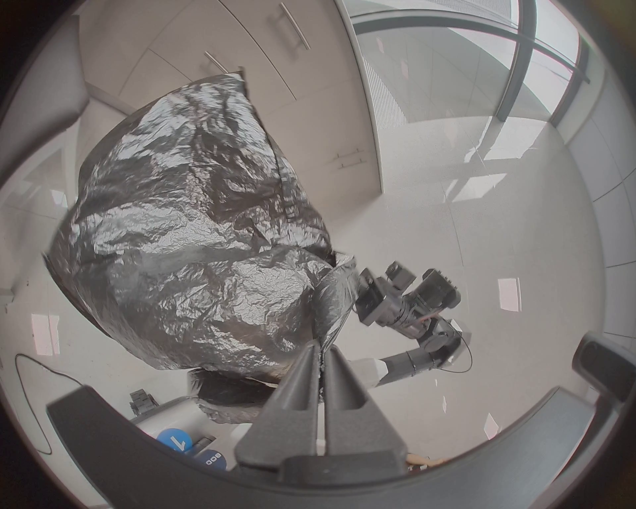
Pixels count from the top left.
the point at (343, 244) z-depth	113 centimeters
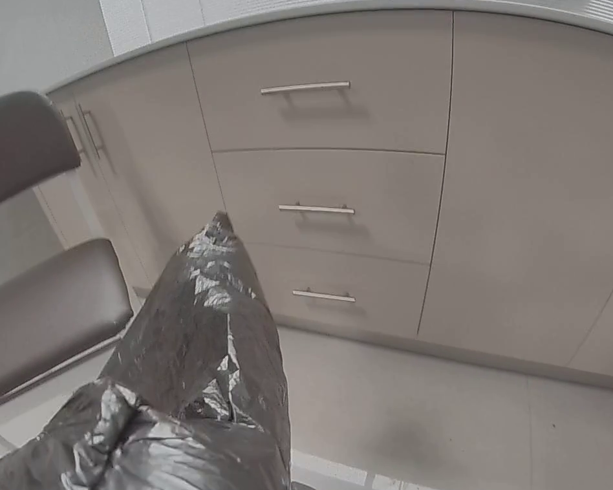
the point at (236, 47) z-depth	55 centimeters
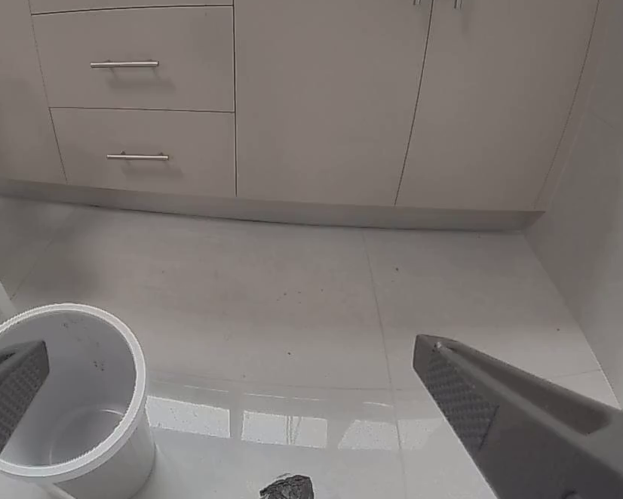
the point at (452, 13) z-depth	64 centimeters
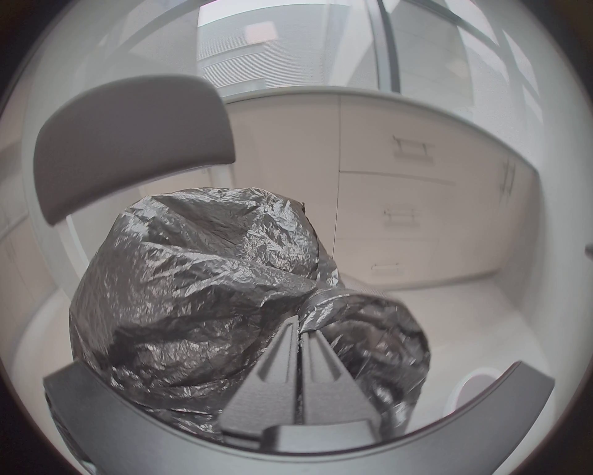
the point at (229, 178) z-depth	47 centimeters
